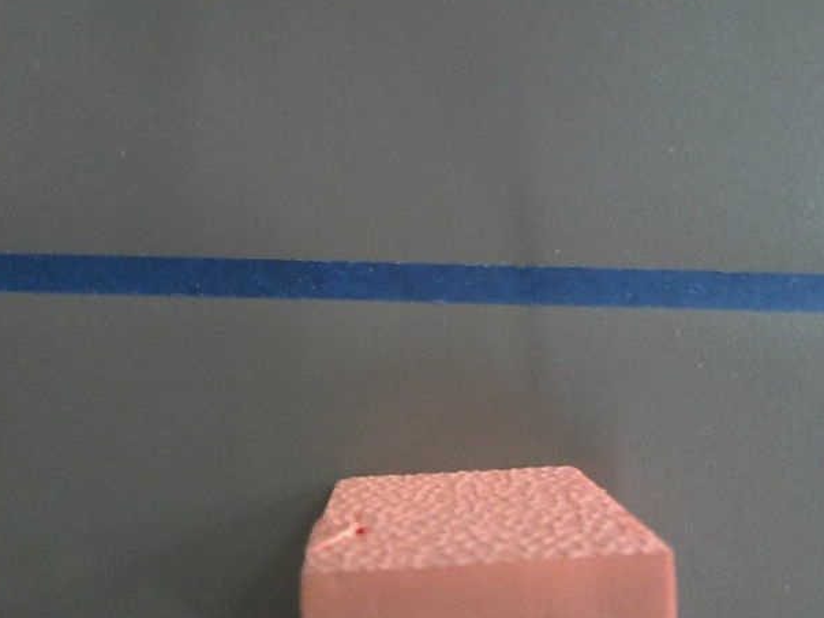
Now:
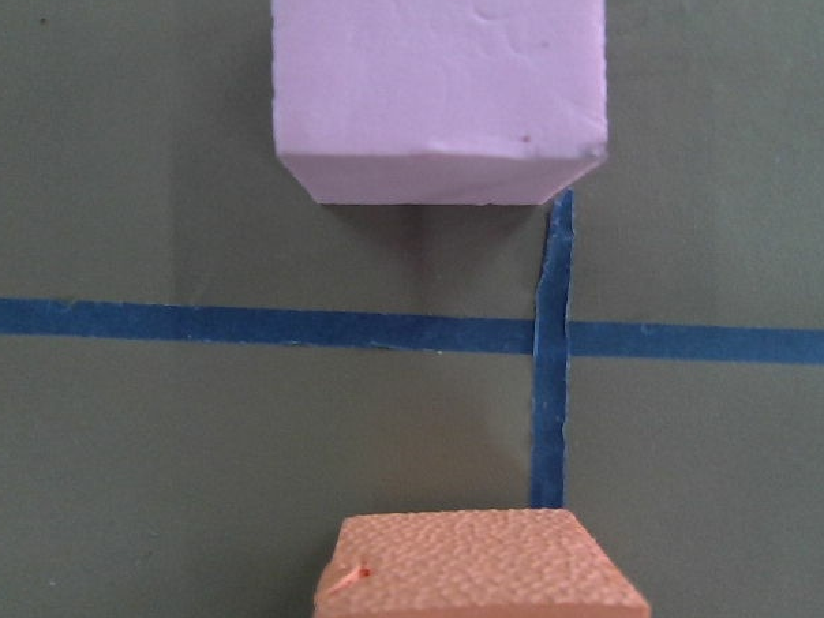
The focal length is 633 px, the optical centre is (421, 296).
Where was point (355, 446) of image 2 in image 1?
out of view
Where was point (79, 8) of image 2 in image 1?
out of view
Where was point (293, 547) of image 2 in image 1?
out of view
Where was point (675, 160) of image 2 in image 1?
out of view
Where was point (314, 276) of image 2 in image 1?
out of view
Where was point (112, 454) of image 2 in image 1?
out of view
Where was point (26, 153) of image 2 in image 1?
out of view
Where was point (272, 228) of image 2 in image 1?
out of view
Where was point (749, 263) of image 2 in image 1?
[0, 182]
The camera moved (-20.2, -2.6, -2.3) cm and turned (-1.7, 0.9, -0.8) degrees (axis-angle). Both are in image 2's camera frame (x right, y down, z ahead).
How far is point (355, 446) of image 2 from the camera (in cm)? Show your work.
Match in image 1: out of view, so can't triangulate
Depth by eye ~ 17.6 cm
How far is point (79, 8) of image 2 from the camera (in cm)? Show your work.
Match in image 1: out of view, so can't triangulate
Depth by eye ~ 17.4 cm
